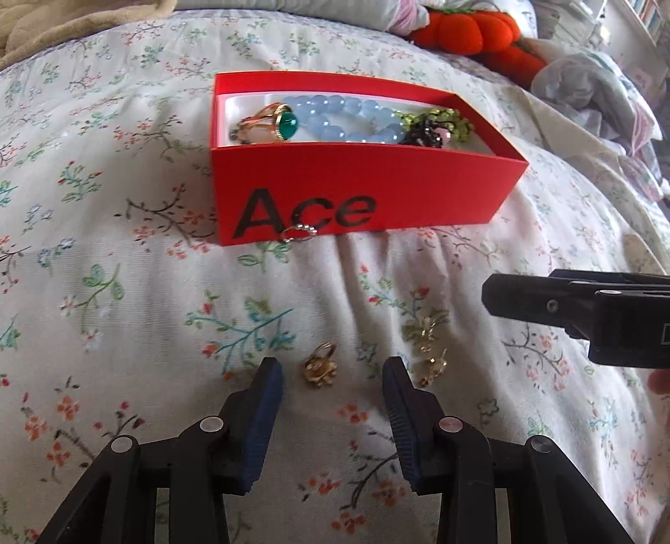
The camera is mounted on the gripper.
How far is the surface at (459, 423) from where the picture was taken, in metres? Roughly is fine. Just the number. 0.07
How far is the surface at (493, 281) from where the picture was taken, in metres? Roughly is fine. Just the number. 0.12
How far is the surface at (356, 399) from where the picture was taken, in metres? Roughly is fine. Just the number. 0.12
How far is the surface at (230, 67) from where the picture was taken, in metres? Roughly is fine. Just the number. 0.30
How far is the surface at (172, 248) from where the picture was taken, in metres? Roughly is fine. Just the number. 0.13
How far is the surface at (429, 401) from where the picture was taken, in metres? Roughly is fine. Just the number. 0.09
